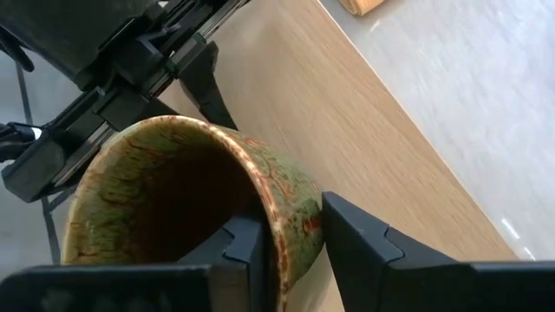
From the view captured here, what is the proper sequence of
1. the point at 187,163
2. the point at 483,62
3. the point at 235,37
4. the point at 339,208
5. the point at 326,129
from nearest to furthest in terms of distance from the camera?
the point at 339,208 → the point at 187,163 → the point at 326,129 → the point at 235,37 → the point at 483,62

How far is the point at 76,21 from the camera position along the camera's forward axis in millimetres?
127

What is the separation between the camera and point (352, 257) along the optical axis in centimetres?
7.9

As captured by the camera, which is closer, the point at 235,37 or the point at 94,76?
the point at 94,76

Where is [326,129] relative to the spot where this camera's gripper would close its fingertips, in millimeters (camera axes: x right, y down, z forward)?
(26, -38, 93)

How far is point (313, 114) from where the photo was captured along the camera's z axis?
20.6cm

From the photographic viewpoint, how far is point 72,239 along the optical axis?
100 mm

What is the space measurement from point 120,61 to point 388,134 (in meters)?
0.162

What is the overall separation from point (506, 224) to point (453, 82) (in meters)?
0.152

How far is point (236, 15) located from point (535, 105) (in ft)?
0.974

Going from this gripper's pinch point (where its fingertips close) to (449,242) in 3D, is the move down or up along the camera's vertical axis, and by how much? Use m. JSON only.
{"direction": "down", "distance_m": 0.031}

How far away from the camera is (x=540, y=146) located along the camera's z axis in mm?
263

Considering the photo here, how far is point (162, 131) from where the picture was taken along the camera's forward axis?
95mm

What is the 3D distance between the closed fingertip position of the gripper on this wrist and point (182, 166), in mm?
55

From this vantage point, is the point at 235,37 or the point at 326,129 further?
the point at 235,37

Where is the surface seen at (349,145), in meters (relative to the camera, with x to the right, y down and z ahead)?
(0.051, -0.008, 0.194)

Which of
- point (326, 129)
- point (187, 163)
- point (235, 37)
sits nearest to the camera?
point (187, 163)

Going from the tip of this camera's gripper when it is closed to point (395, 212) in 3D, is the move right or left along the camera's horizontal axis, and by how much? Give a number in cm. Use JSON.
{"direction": "right", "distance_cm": 6.5}

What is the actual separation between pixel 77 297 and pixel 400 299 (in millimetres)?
56

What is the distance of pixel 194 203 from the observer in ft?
0.458

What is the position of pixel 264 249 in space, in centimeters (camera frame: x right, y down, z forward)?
(-0.3, 2.4, 7.3)

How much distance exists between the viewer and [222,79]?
0.808ft

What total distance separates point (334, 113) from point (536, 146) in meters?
0.216

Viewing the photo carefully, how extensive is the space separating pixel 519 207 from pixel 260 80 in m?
0.267

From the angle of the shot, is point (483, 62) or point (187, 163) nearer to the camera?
point (187, 163)

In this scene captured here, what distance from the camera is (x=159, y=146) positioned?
106mm

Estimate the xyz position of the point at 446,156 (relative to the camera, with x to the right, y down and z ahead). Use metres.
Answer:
(0.179, 0.000, 0.293)
